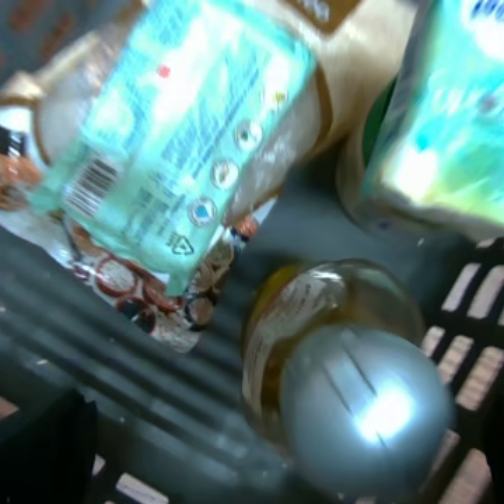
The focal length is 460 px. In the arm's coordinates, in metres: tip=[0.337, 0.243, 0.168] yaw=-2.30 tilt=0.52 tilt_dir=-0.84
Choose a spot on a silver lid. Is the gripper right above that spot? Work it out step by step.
Silver lid: at (366, 399)
Going straight down, the gripper lands at: (271, 413)
Offset right in the image ≈ 0.015 m
Offset up in the image ≈ 0.007 m
Image right, in the arm's axes = (cos(yaw), sin(yaw)) = (cos(-2.30), sin(-2.30)) = (-0.666, -0.746)
Image up, in the arm's axes = (-sin(yaw), cos(yaw)) = (0.746, -0.666)
Move = offset right * image right + offset up * image up = 0.015 * (-0.666, -0.746) + 0.007 * (0.746, -0.666) = (-0.005, -0.016) m
Target = tip + move = (0.337, 0.243) + (-0.005, -0.016) = (0.332, 0.227) m
Distance to move = sqrt((-0.005)^2 + (-0.016)^2) = 0.017 m
Lined up (within 0.02 m)? 0.017 < 0.02, so yes
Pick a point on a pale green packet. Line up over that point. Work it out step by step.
Pale green packet: at (205, 84)
Going straight down, the gripper lands at: (271, 413)
Offset right in the image ≈ -0.024 m
Offset up in the image ≈ 0.108 m
Image right, in the arm's axes = (cos(yaw), sin(yaw)) = (cos(-2.30), sin(-2.30)) = (-0.666, -0.746)
Image up, in the arm's axes = (-sin(yaw), cos(yaw)) = (0.746, -0.666)
Move = offset right * image right + offset up * image up = -0.024 * (-0.666, -0.746) + 0.108 * (0.746, -0.666) = (0.097, -0.054) m
Target = tip + move = (0.337, 0.243) + (0.097, -0.054) = (0.434, 0.189) m
Distance to move = sqrt(0.097^2 + (-0.054)^2) = 0.111 m
Lined up before moving (within 0.02 m)? 0.111 >= 0.02, so no
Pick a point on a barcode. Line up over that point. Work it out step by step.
Barcode: at (95, 181)
Going straight down, the gripper lands at: (271, 413)
Offset right in the image ≈ -0.070 m
Offset up in the image ≈ 0.070 m
Image right, in the arm's axes = (cos(yaw), sin(yaw)) = (cos(-2.30), sin(-2.30)) = (-0.666, -0.746)
Image up, in the arm's axes = (-sin(yaw), cos(yaw)) = (0.746, -0.666)
Move = offset right * image right + offset up * image up = -0.070 * (-0.666, -0.746) + 0.070 * (0.746, -0.666) = (0.099, 0.006) m
Target = tip + move = (0.337, 0.243) + (0.099, 0.006) = (0.436, 0.249) m
Distance to move = sqrt(0.099^2 + 0.006^2) = 0.099 m
Lined up before moving (within 0.02 m)? 0.099 >= 0.02, so no
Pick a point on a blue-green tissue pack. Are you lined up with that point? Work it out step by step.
Blue-green tissue pack: at (472, 128)
Going straight down, the gripper lands at: (271, 413)
Offset right in the image ≈ 0.064 m
Offset up in the image ≈ 0.074 m
Image right, in the arm's axes = (cos(yaw), sin(yaw)) = (cos(-2.30), sin(-2.30)) = (-0.666, -0.746)
Image up, in the arm's axes = (-sin(yaw), cos(yaw)) = (0.746, -0.666)
Move = offset right * image right + offset up * image up = 0.064 * (-0.666, -0.746) + 0.074 * (0.746, -0.666) = (0.013, -0.097) m
Target = tip + move = (0.337, 0.243) + (0.013, -0.097) = (0.350, 0.146) m
Distance to move = sqrt(0.013^2 + (-0.097)^2) = 0.098 m
Lined up (within 0.02 m)? 0.098 >= 0.02, so no
